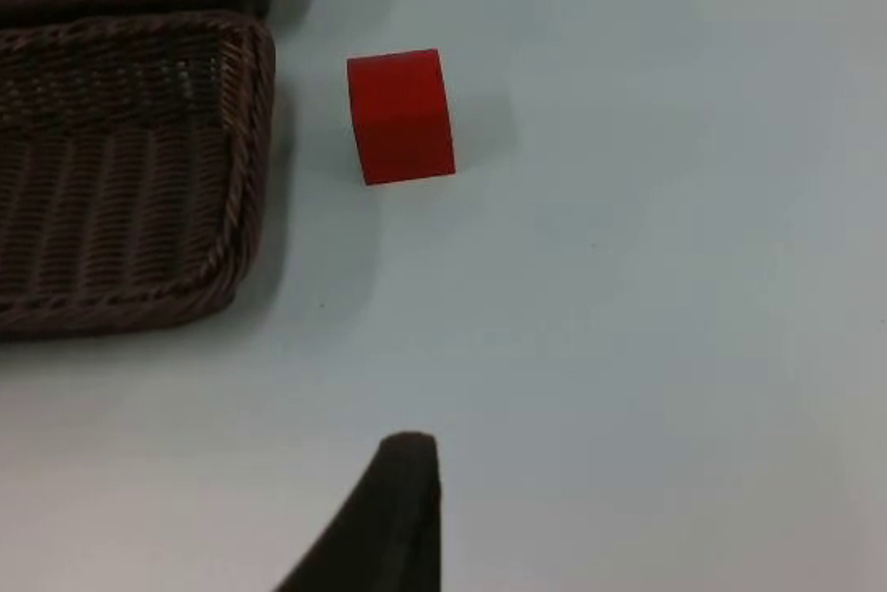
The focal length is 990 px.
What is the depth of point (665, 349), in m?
0.452
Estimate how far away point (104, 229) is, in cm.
49.9
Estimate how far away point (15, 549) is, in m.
0.410
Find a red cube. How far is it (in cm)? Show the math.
Position in the image: (399, 115)
Endpoints: (393, 54), (408, 180)
Size in the image = √((408 − 393)² + (180 − 54)²) = 127 px
True size ≈ 6.6 cm
Distance from the camera = focal length × true size / size in the image = 990 × 6.6 / 127 = 51.4 cm
